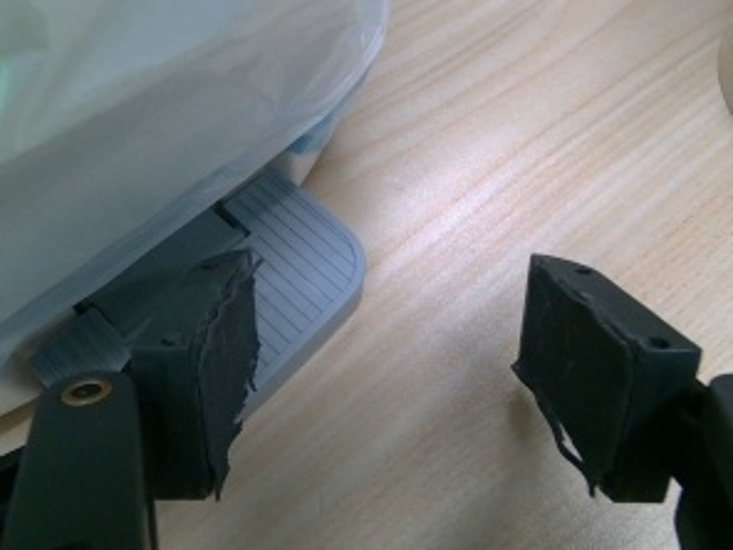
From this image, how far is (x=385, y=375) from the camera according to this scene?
0.383 feet

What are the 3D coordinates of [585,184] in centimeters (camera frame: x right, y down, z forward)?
(5.7, -2.4, 14.2)

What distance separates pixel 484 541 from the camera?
9.9cm

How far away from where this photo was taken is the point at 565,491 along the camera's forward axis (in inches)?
4.03

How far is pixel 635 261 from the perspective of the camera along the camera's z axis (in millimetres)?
129

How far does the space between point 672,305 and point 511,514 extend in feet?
0.197

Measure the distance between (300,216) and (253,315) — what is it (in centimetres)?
3.9

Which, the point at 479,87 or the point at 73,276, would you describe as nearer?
the point at 73,276

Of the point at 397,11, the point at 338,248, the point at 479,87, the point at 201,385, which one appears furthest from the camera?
the point at 397,11

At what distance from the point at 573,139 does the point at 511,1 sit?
0.070 meters

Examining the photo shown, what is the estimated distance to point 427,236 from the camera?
136 mm

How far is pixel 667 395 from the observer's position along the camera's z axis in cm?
6.9

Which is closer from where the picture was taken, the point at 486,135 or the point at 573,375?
the point at 573,375

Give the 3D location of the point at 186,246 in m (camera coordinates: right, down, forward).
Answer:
(-0.041, -0.007, 0.122)

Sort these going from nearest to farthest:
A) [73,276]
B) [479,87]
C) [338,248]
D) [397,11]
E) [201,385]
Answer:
[201,385] → [73,276] → [338,248] → [479,87] → [397,11]

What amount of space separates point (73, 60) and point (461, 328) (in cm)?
9.8

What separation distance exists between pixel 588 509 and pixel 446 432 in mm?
29

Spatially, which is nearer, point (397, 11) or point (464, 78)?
point (464, 78)

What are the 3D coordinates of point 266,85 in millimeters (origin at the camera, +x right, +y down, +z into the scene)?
(-15, -29, 81)

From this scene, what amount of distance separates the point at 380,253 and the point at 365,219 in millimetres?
12

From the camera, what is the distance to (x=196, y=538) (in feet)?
0.331

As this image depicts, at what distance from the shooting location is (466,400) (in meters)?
0.113

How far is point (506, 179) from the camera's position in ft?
0.475
